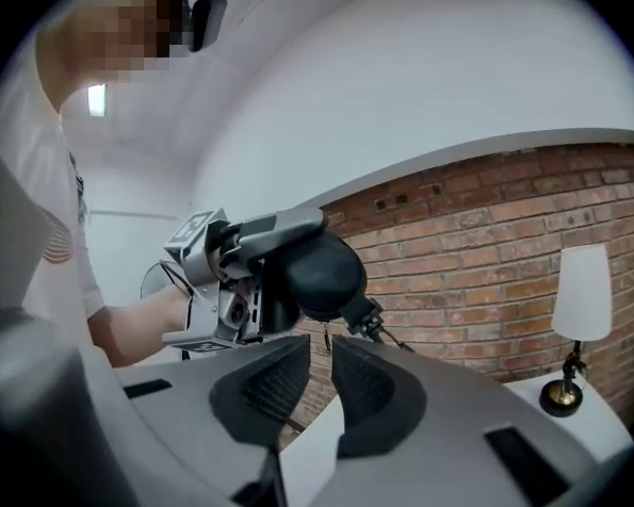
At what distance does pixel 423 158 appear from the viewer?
0.342 meters

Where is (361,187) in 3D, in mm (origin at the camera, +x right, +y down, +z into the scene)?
(151, -224, 514)

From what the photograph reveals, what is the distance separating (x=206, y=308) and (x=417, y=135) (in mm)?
554

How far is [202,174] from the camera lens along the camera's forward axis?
172.2 cm

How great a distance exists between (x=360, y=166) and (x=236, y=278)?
45.4 cm

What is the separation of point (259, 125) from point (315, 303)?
117.7 cm

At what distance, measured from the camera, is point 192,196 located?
204.8 centimetres

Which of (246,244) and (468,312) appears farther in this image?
(468,312)

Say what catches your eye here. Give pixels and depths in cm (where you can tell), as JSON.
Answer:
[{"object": "lamp", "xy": [574, 323]}, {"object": "case", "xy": [319, 274], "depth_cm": 12.6}]

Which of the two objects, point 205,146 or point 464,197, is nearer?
point 464,197

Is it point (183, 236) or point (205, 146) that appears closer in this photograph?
point (183, 236)

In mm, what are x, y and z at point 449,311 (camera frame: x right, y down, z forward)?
(402, 177, 389)

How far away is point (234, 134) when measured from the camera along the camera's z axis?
110.4cm

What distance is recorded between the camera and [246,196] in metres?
0.868

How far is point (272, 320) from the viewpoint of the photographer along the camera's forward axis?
16.2 centimetres

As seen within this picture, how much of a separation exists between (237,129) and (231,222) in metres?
0.849

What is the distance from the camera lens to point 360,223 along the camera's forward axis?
1.934ft

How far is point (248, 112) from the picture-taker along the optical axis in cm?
98.3
